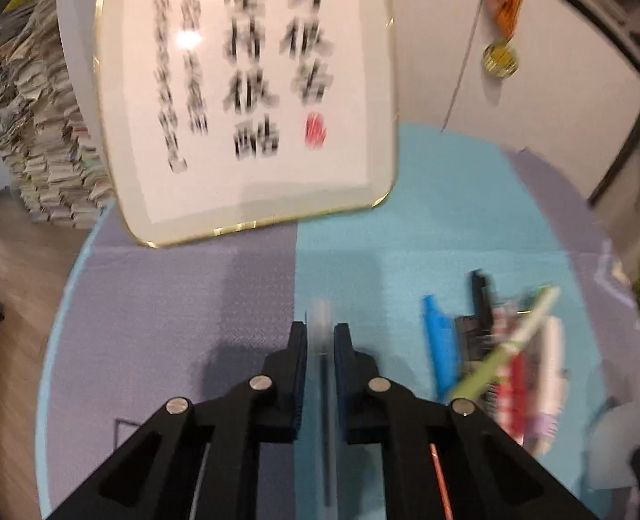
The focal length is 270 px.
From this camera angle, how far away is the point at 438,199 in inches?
7.98

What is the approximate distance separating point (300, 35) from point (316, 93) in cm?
4.0

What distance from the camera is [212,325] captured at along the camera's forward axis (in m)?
0.14

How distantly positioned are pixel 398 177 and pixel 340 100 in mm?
91

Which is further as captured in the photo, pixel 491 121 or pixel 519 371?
pixel 491 121

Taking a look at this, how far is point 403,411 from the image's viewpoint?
63 mm

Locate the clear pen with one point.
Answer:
(322, 324)

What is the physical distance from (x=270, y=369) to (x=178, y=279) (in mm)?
97

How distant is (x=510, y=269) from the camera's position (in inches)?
6.61

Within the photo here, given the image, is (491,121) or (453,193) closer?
(453,193)

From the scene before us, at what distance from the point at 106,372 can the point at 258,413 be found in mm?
117

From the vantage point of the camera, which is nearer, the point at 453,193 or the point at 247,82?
the point at 247,82

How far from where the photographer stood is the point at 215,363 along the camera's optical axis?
12.6 centimetres

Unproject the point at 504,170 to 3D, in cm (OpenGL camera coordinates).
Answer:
(20.9, 10.2, -24.6)

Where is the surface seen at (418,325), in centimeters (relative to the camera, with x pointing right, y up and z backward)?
(5.6, -3.7, -14.3)

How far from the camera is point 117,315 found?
0.435ft

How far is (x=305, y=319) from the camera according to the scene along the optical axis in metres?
0.14

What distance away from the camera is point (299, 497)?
3.54 inches
